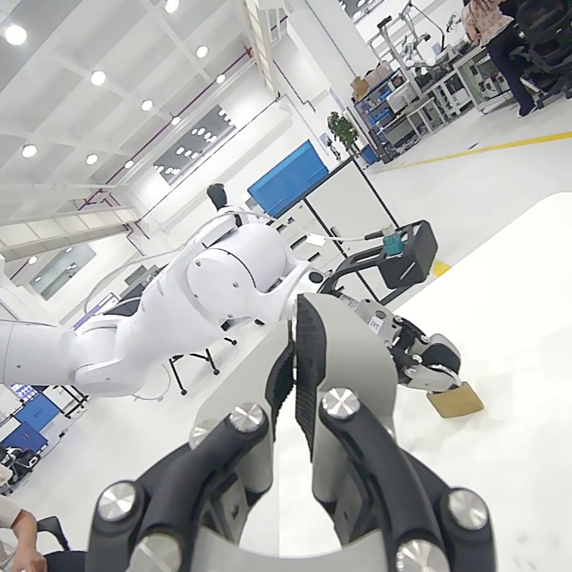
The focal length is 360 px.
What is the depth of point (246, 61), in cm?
522.7
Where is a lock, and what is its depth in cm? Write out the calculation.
Location: (456, 397)
Opposite edges: (434, 408), (478, 397)
Size in pixels = √((478 − 434)² + (408 − 397)²) = 45 px
Physical size ≈ 4.3 cm
Distance from the camera = focal length × physical size ÷ size in pixels = 360 × 4.3 ÷ 45 = 34.4 cm
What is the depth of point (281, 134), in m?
5.221
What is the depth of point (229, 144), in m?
5.151
